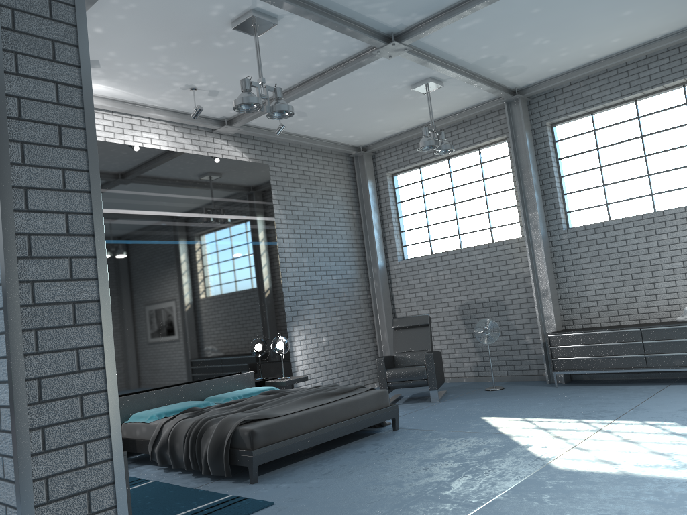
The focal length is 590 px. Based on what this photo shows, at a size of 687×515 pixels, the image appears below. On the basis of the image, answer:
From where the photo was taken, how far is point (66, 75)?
1961 millimetres

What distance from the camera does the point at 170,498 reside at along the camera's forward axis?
178 inches

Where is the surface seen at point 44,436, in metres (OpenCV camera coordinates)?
(-0.88, 0.52, 1.74)

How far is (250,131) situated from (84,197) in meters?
6.49

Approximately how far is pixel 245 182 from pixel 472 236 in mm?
3540

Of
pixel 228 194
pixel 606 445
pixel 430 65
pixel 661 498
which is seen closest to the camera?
pixel 661 498

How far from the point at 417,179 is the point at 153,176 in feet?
14.5

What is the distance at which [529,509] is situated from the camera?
11.2ft

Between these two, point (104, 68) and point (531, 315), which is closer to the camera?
point (104, 68)

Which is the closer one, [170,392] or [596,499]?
[596,499]

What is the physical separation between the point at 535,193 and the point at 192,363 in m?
4.92

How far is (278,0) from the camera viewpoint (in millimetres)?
4941

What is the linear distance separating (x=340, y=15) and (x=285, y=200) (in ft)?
12.2

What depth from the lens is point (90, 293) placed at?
1907 mm

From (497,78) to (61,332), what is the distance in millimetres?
6957

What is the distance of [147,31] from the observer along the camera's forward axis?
5411 mm

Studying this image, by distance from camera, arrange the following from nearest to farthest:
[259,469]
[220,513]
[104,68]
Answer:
[220,513]
[259,469]
[104,68]

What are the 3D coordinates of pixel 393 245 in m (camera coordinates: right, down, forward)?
(0.83, -0.21, 9.92)

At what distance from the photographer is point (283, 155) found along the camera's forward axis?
8.99 meters

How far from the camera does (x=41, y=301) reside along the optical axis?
70.6 inches

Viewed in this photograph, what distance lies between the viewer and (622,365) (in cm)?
703

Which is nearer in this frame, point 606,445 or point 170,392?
point 606,445

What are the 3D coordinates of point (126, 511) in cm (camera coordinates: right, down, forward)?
(-69, 80, 188)
